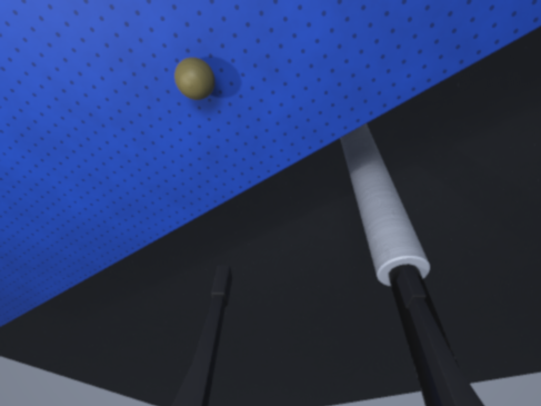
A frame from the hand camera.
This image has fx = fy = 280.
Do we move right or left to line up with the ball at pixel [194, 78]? left
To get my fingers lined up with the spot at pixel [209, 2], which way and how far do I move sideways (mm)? left: 86mm
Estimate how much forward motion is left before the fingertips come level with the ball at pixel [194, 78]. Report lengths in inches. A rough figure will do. 8in
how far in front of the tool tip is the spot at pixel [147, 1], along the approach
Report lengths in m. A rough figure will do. 0.25m
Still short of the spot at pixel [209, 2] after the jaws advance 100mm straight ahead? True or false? true
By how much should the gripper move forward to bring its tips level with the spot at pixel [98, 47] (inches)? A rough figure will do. 10in
